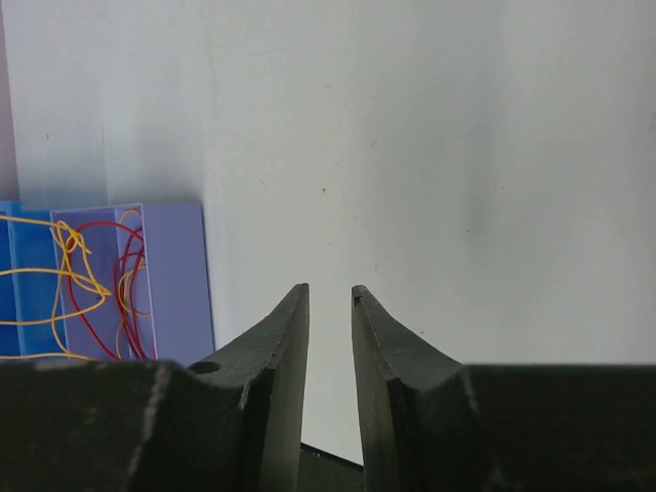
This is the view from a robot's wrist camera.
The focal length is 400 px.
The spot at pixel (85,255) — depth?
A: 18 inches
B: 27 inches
A
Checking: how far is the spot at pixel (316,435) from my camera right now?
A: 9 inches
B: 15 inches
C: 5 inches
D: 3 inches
B
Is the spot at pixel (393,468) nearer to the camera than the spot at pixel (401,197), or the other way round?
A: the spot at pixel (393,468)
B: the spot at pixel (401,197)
A
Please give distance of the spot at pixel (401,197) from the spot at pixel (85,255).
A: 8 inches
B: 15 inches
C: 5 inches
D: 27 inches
B
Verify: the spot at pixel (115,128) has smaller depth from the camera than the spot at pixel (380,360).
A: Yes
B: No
B
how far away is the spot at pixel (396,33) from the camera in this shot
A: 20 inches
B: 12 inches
B
